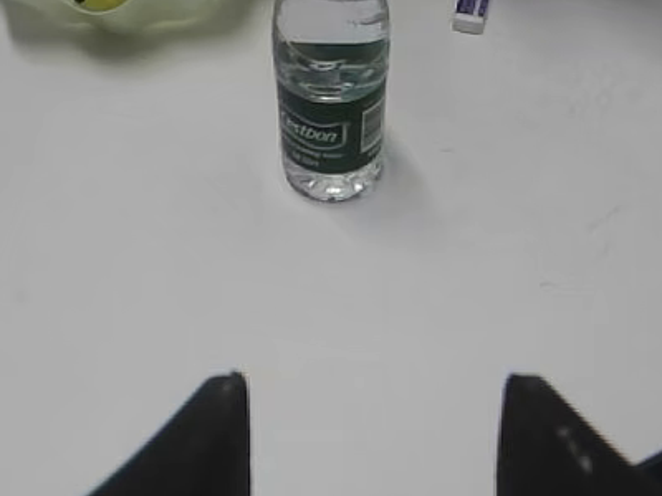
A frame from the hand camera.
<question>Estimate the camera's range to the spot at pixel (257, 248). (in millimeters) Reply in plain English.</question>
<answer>The depth of the spot at pixel (257, 248) is 437 mm.</answer>
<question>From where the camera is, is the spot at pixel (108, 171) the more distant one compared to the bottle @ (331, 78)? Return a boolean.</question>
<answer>true</answer>
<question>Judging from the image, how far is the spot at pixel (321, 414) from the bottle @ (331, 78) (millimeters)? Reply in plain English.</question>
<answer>The distance separating the spot at pixel (321, 414) and the bottle @ (331, 78) is roughly 156 mm.</answer>
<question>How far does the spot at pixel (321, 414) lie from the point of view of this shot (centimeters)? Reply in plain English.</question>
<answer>The distance from the camera to the spot at pixel (321, 414) is 37.9 cm.</answer>
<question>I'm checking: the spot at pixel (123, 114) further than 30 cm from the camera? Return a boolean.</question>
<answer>true</answer>
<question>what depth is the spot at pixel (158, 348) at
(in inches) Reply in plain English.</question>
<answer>The estimated depth of the spot at pixel (158, 348) from the camera is 15.8 in.</answer>
